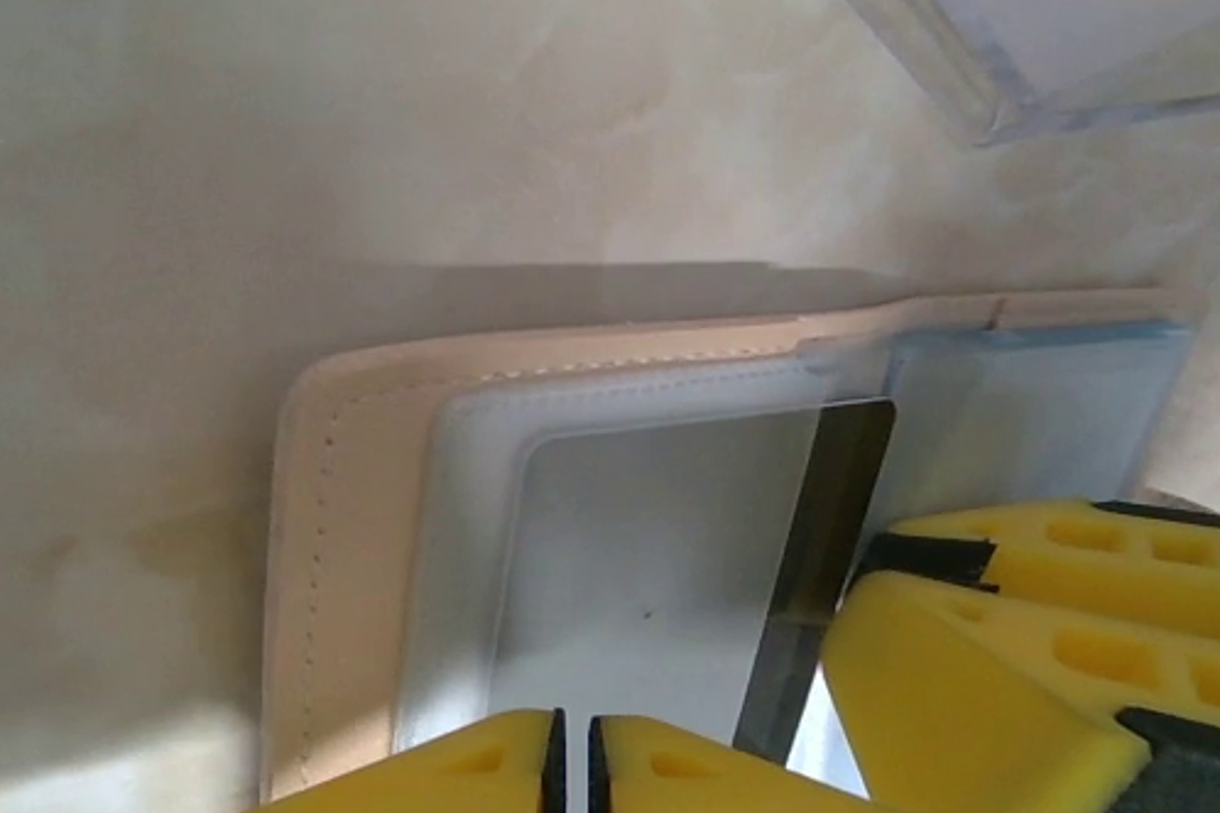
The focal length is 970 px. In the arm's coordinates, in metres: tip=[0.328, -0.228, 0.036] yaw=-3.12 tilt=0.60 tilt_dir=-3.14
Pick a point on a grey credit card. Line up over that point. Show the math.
Grey credit card: pixel (638, 571)
Spot straight below the gripper: (507, 677)
Gap right in the image ≈ 0.017 m
Gap up in the image ≈ 0.008 m
Image right, in the arm's axes = (cos(yaw), sin(yaw)) = (cos(-3.12), sin(-3.12)) = (-1.000, -0.022)
Image up, in the arm's axes = (-sin(yaw), cos(yaw)) = (0.022, -1.000)
Move = gap right × image right + gap up × image up = 0.017 × (-1.000, -0.022) + 0.008 × (0.022, -1.000) = (-0.017, -0.008) m
Target = tip + move = (0.328, -0.228) + (-0.017, -0.008) = (0.311, -0.236) m
Distance to move = √((-0.017)² + (-0.008)²) = 0.019 m
Lined up before the move (within 0.02 m)? 0.019 < 0.02, so yes
